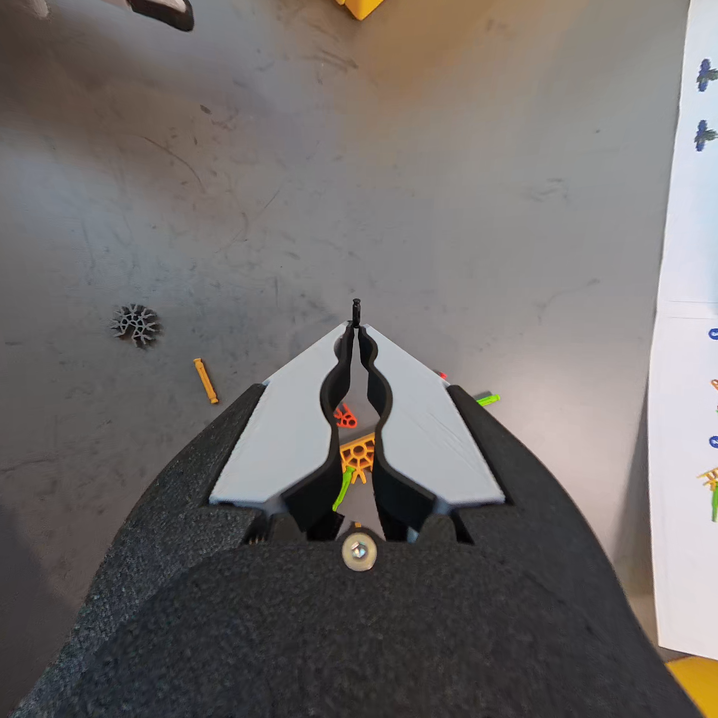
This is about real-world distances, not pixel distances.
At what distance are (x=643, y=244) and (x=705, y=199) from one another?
0.133 ft

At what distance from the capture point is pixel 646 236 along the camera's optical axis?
0.172m

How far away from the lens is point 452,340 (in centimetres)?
17.2

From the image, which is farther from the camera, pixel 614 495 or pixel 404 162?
pixel 614 495

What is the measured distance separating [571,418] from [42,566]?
31.6 centimetres

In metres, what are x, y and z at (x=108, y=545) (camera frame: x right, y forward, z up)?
(-0.142, 0.171, -0.106)

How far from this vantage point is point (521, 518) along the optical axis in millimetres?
61

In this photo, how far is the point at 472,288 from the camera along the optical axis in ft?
0.558

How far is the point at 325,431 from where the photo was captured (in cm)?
8.0

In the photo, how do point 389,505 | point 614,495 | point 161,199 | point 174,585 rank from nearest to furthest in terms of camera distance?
point 174,585
point 389,505
point 161,199
point 614,495

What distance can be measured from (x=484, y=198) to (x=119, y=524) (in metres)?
0.274

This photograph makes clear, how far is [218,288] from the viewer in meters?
0.163

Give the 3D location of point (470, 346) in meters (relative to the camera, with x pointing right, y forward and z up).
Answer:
(0.064, 0.173, 0.007)

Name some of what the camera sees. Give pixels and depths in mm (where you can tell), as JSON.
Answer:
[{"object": "green rod", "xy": [344, 491]}, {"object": "small black rod", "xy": [356, 309], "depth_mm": 151}, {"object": "orange connector", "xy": [359, 454], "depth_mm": 170}, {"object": "grey table", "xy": [349, 175], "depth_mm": 162}]

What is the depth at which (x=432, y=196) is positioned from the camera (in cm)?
16.5

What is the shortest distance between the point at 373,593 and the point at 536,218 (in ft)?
0.635

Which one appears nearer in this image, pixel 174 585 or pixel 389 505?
pixel 174 585

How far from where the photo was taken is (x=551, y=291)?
6.79 inches
